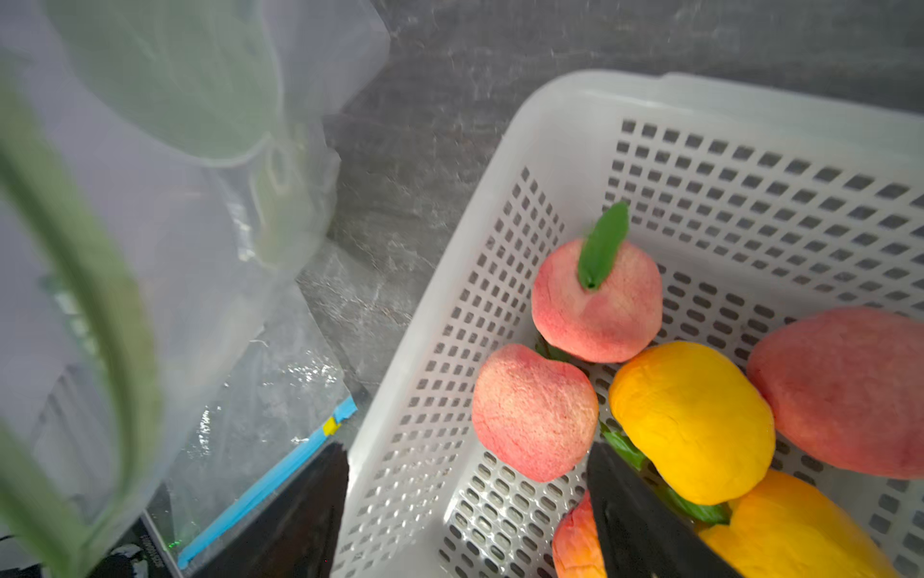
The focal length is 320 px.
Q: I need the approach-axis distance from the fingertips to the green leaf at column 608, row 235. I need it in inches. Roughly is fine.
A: 4 inches
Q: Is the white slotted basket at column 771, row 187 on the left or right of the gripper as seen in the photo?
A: Right
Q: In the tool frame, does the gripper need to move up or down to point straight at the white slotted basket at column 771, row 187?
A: Up
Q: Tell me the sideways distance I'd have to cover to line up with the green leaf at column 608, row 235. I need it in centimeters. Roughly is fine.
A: Right 8 centimeters
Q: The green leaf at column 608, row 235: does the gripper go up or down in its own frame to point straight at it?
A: Up
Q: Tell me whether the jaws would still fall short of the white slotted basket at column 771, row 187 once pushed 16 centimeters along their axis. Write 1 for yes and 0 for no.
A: 0
